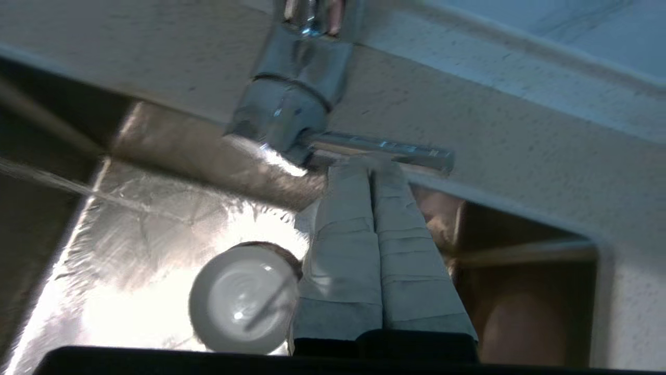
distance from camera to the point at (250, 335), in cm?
40.6 centimeters
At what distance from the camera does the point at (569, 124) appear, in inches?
10.6 inches
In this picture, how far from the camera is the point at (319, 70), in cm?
17.5 centimeters
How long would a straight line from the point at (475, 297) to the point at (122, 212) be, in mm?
456 millimeters
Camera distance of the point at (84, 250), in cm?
40.8 centimeters
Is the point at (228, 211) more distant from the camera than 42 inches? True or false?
false
